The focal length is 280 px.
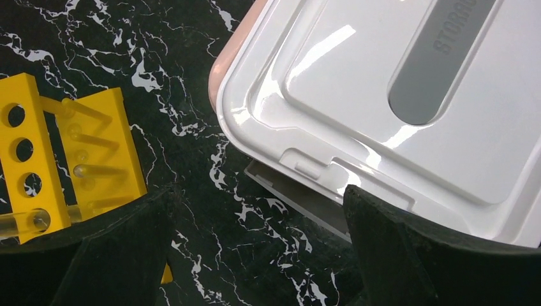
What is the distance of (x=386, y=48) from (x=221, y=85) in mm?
104

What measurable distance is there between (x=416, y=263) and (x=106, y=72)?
0.374m

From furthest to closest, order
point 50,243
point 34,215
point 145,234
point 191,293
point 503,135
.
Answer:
point 191,293
point 34,215
point 503,135
point 145,234
point 50,243

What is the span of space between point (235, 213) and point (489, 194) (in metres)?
0.233

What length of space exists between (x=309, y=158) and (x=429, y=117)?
0.077 m

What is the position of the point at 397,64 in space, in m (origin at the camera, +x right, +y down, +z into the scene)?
(0.081, -0.056, 0.168)

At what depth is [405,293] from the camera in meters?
0.084

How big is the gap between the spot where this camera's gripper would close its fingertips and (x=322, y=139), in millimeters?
47

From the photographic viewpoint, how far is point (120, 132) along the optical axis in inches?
12.37

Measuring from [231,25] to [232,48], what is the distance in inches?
7.06

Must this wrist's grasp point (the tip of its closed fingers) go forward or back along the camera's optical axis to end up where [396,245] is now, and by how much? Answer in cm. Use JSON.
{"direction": "back", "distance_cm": 5.9}

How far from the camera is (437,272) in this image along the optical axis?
69 millimetres

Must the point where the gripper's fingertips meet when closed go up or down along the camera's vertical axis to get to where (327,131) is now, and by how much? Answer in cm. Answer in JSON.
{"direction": "up", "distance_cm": 3.2}

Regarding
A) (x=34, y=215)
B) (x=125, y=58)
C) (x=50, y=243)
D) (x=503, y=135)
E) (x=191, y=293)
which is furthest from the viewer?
(x=125, y=58)

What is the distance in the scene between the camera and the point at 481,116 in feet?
0.536

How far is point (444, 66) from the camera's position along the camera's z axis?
0.547ft

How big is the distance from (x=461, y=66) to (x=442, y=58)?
13mm

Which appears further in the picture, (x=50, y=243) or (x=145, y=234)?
(x=145, y=234)

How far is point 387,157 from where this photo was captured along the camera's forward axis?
6.45 inches

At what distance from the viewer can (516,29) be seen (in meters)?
0.167

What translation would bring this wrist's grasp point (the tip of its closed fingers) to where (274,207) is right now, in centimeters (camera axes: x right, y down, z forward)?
(1.2, 4.2, 16.8)

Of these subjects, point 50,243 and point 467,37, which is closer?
point 50,243

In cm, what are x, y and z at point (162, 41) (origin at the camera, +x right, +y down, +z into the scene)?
(-12.6, -14.0, 33.6)

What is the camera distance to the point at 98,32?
1.112 feet

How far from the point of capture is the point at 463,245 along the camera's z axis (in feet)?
0.221

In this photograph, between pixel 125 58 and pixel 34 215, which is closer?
pixel 34 215

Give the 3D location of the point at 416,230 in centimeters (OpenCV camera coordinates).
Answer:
(4.6, 2.3, 8.3)
